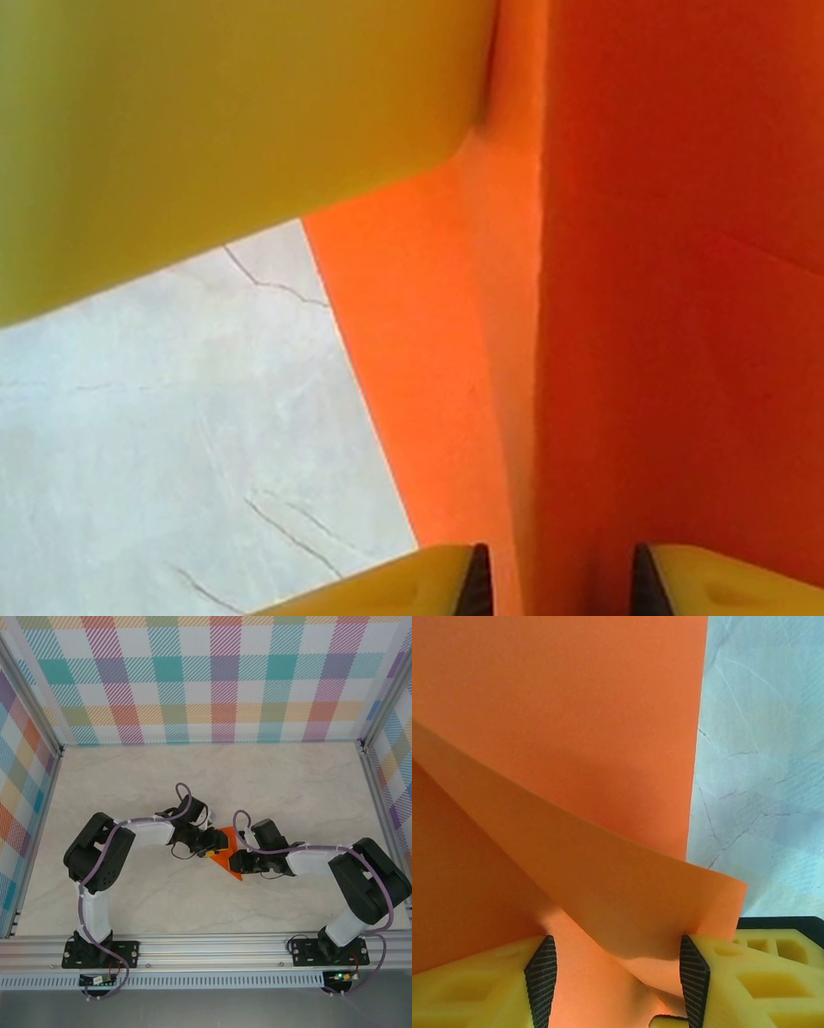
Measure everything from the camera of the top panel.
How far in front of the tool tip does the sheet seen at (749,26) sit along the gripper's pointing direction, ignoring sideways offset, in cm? About 1.7 centimetres, forward only.
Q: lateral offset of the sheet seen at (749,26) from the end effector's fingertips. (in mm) 17 millimetres to the right or so.
